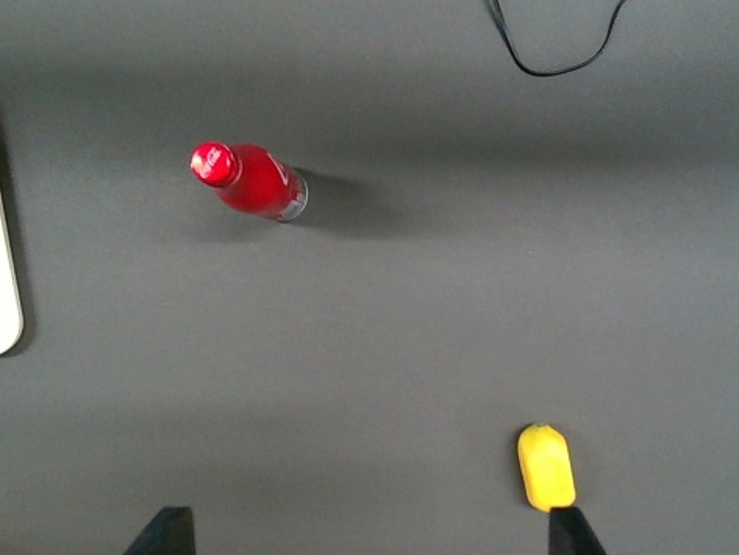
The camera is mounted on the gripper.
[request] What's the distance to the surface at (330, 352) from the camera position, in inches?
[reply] 24.1
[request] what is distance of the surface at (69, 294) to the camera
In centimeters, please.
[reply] 62.5
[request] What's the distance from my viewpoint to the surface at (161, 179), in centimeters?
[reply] 61.3
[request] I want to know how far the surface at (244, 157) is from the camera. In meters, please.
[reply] 0.441
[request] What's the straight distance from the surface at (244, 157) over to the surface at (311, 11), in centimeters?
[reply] 22.6
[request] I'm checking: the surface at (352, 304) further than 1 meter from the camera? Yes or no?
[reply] no
